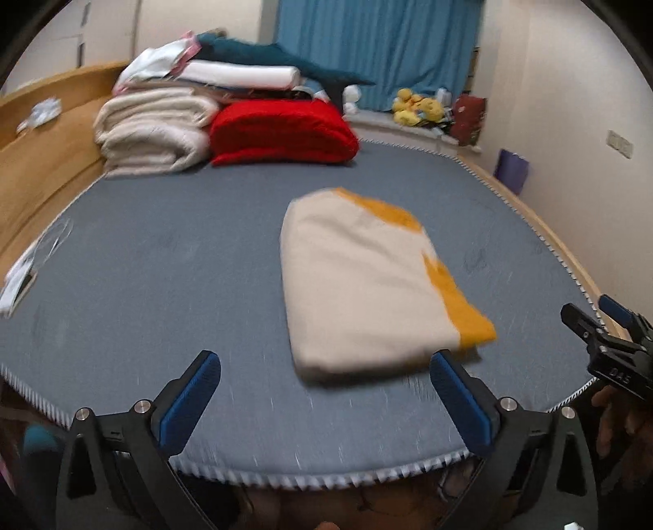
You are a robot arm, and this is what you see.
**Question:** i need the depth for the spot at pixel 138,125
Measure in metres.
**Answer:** 0.647 m

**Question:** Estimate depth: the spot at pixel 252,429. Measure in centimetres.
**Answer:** 25.0 cm

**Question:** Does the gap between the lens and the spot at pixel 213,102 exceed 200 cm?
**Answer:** no

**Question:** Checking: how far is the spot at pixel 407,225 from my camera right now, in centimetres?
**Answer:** 48.6 cm

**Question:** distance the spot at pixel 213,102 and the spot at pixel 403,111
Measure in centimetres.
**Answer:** 108.5 cm

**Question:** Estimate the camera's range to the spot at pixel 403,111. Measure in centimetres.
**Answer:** 122.8 cm

